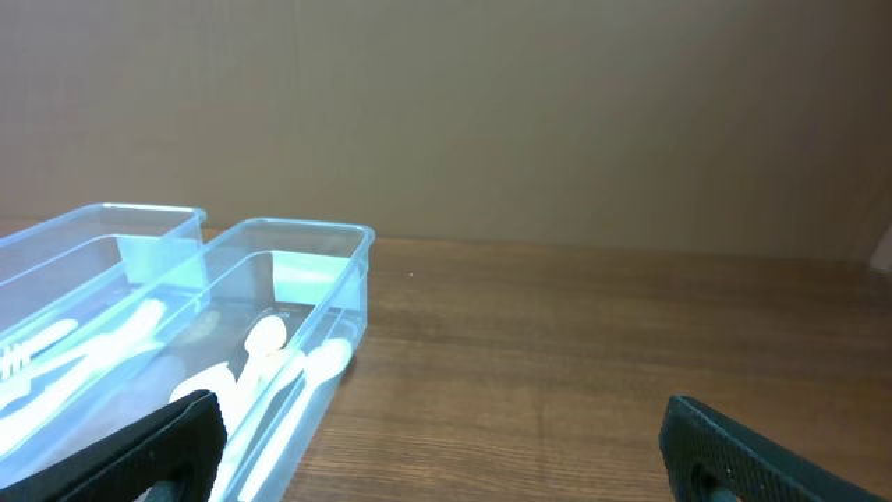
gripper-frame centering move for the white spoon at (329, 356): Left: 9.6 cm, down: 16.9 cm.
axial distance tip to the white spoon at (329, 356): 23.7 cm.
